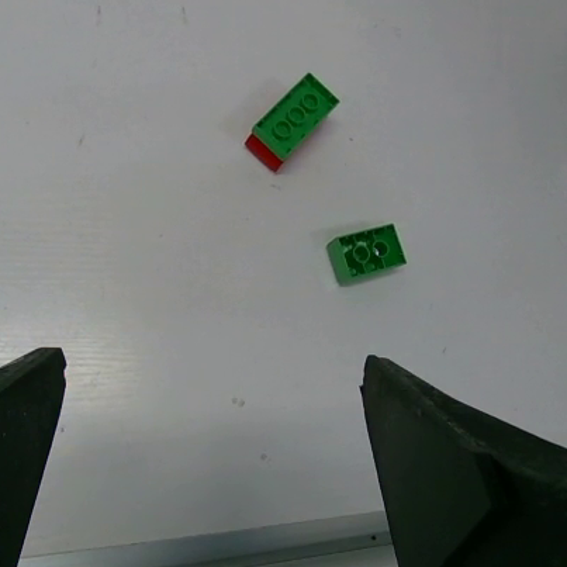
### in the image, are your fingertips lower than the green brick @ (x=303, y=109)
yes

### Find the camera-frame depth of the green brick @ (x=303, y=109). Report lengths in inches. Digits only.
16

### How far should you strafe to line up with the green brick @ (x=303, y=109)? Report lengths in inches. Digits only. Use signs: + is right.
2

